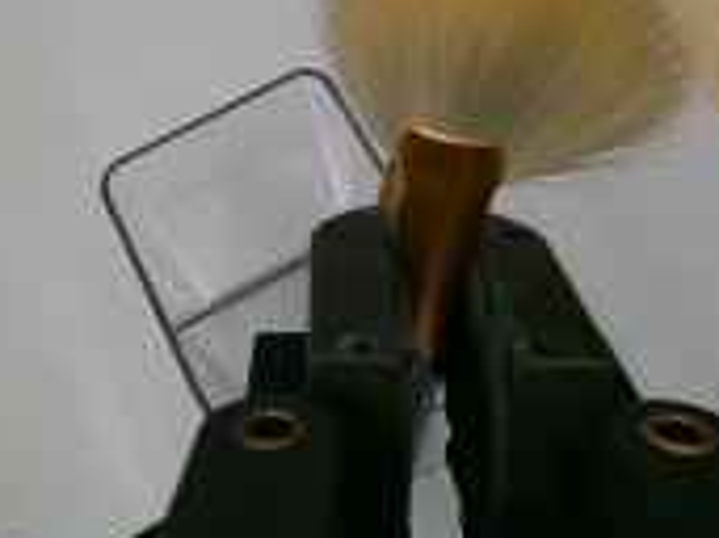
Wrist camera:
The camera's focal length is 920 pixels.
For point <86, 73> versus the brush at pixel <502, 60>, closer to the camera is the brush at pixel <502, 60>.
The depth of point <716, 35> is 36.3 cm.
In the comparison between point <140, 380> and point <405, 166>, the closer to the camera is point <405, 166>.
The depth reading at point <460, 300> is 9.5 cm.
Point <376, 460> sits 7.8 cm from the camera.
